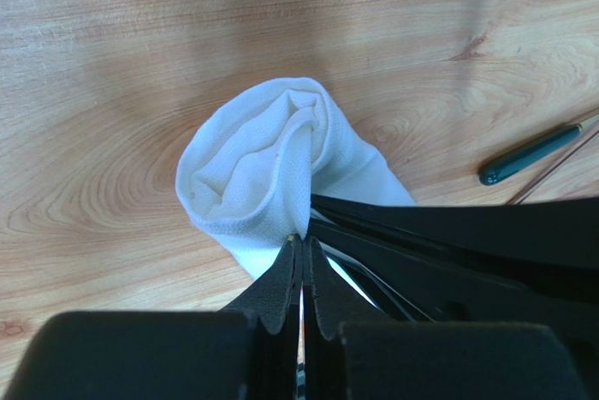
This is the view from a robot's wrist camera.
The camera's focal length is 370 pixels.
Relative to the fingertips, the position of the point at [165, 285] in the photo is lower.
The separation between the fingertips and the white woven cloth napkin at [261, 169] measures 1.4 in.
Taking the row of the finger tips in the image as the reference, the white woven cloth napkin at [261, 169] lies above it.
